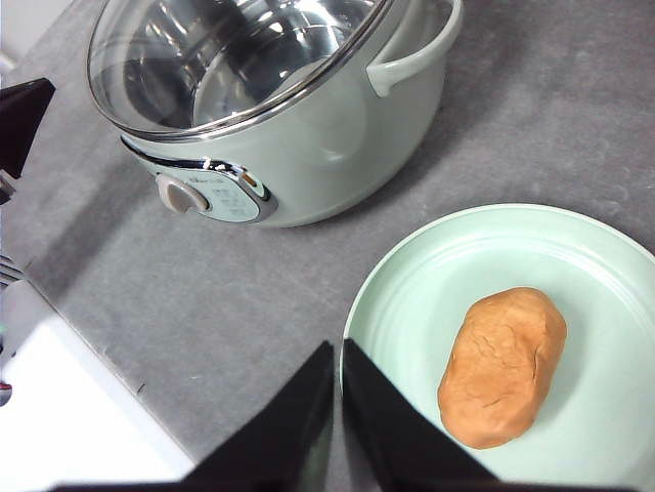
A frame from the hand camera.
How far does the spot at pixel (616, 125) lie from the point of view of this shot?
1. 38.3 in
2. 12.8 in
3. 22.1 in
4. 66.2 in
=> 2. 12.8 in
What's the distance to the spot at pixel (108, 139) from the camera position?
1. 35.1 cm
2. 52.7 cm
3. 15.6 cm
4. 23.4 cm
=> 2. 52.7 cm
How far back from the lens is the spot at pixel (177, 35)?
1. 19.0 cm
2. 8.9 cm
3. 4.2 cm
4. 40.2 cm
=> 4. 40.2 cm
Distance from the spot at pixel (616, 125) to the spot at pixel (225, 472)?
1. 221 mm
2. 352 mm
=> 2. 352 mm
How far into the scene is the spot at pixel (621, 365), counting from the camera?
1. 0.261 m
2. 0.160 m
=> 1. 0.261 m
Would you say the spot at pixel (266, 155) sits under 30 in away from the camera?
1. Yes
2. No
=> 1. Yes
